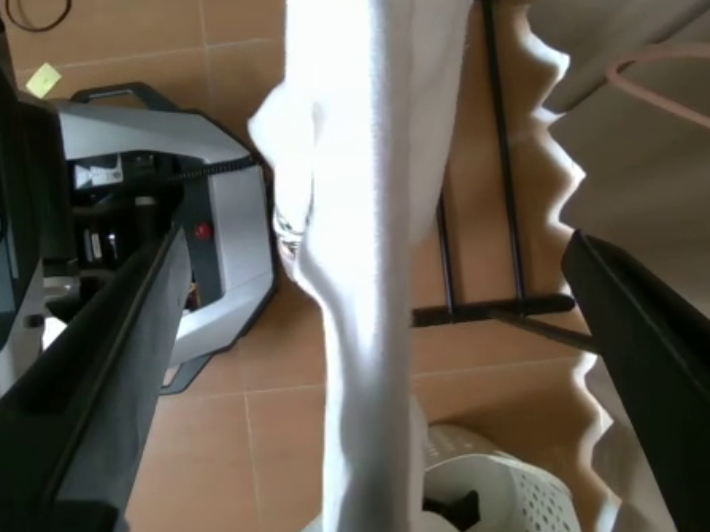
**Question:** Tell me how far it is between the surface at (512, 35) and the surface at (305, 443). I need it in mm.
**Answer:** about 1046 millimetres

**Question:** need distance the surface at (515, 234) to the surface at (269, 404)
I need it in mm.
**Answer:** about 691 millimetres

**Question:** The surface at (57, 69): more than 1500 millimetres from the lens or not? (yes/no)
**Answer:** no

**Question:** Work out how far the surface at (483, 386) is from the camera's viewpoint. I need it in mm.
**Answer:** about 1178 millimetres

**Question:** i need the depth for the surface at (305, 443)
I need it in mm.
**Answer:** about 1197 millimetres

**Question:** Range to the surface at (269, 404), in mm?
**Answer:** about 1192 millimetres

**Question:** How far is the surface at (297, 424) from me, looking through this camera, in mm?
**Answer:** about 1195 millimetres

